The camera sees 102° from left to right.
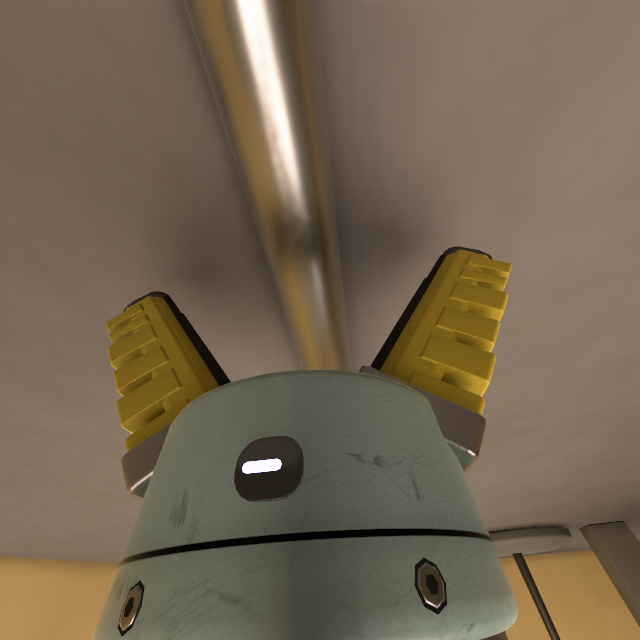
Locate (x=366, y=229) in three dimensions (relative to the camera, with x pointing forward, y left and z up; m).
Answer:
(0.138, -0.025, 0.049)

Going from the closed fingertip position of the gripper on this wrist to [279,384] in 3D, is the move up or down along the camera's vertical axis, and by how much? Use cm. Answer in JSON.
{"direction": "down", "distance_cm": 2.1}

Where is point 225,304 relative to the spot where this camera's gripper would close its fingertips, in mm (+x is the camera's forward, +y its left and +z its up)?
(50, 55, 0)

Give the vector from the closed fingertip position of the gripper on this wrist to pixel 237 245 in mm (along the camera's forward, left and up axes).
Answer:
(23, 39, 31)

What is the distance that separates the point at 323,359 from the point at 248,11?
0.138 metres

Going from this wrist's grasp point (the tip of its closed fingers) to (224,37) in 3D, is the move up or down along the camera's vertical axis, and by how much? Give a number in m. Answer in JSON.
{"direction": "up", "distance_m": 0.063}

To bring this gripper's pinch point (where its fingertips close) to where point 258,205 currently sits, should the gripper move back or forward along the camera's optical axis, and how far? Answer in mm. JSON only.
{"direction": "back", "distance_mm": 20}

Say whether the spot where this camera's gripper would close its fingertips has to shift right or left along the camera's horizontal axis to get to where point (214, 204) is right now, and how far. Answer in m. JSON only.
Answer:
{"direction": "left", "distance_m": 0.045}

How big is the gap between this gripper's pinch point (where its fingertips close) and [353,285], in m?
0.054

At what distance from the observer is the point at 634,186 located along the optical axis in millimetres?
130

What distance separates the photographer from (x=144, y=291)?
0.158m

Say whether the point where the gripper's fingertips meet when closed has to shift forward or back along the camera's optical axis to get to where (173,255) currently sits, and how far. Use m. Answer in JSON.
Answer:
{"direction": "forward", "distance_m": 0.025}

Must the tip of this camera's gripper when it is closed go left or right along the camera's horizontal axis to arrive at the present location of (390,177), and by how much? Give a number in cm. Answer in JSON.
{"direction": "right", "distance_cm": 3.9}

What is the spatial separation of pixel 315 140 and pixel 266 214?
1.18 inches

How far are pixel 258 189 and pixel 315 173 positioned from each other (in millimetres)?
21

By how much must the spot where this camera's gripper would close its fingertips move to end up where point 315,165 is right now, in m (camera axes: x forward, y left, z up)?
(-0.028, -0.005, 0.043)

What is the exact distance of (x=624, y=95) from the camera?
105 millimetres

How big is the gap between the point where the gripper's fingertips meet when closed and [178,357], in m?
0.058

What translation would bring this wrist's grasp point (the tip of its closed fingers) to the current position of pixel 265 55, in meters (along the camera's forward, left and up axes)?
(-0.050, 0.008, 0.060)

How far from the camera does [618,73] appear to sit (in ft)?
0.329
